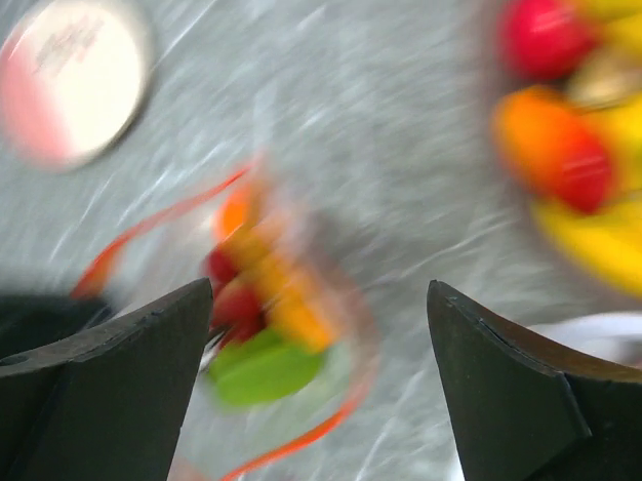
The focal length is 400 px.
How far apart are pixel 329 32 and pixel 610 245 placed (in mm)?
339

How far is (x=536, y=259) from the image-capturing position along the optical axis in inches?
14.62

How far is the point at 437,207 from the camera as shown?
39.5 centimetres

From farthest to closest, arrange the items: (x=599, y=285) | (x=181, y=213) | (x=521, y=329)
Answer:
(x=181, y=213) → (x=599, y=285) → (x=521, y=329)

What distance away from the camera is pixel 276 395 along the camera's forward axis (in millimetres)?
307

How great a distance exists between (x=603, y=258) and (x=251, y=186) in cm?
32.8

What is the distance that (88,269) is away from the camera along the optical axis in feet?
1.555

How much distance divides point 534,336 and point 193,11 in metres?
0.517

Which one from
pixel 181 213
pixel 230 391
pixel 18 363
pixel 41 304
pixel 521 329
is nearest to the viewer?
pixel 18 363

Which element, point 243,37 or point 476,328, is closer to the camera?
point 476,328

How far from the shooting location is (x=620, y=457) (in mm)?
53

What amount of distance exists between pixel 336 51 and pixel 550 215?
276mm

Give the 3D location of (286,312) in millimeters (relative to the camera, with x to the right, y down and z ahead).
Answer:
(-24, 50, 281)

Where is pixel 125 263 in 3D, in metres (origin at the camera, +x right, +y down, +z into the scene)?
(-0.223, 0.026, 0.464)

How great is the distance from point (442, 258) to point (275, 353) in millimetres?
192

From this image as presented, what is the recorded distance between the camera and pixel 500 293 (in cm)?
37.6

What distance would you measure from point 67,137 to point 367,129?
1.179ft

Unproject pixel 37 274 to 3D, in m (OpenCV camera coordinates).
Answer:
(-0.341, 0.041, 0.488)

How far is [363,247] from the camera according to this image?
1.337ft

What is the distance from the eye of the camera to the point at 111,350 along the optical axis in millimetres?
86

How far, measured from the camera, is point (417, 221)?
398 millimetres

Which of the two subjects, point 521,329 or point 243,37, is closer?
point 521,329

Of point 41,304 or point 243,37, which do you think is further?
point 243,37
